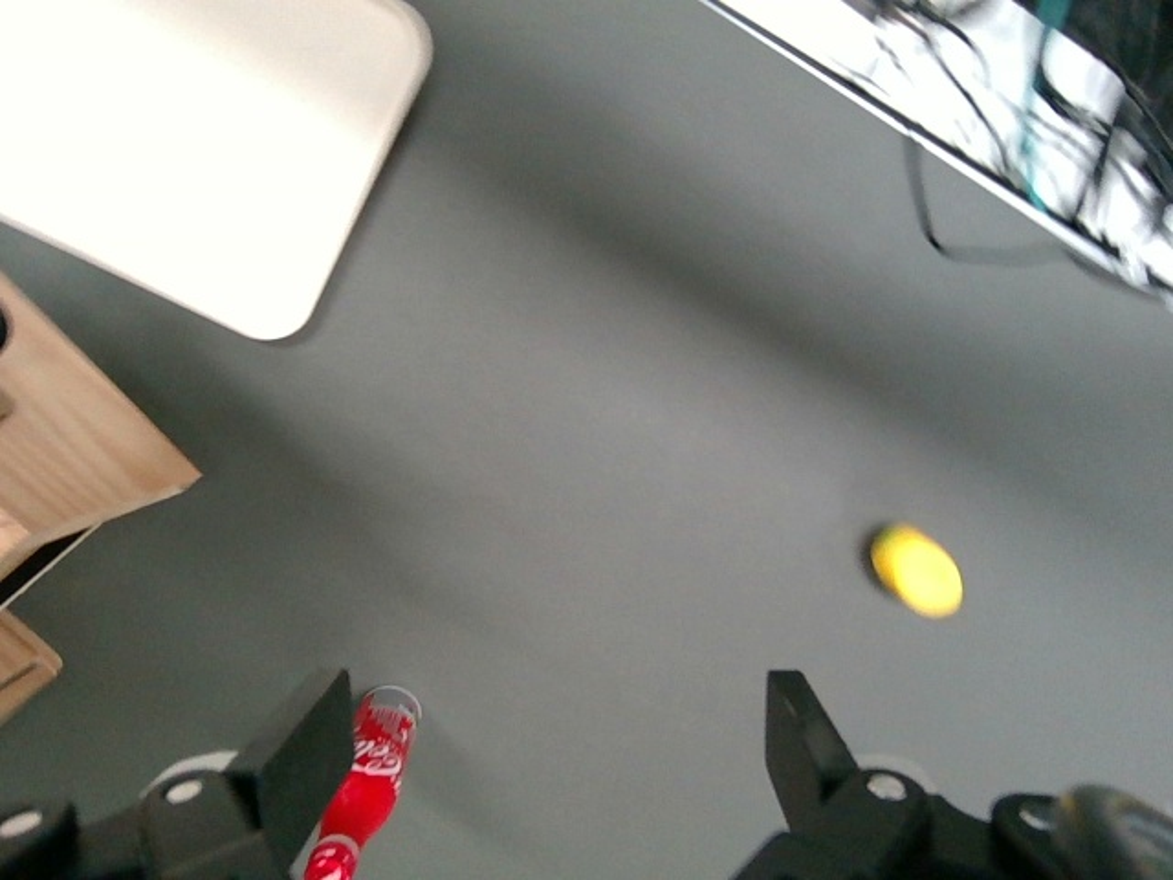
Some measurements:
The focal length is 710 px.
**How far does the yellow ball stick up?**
2.1 centimeters

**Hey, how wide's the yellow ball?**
5.8 centimeters

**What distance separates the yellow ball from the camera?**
60.9 centimeters

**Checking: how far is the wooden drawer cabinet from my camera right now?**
31.6 centimeters

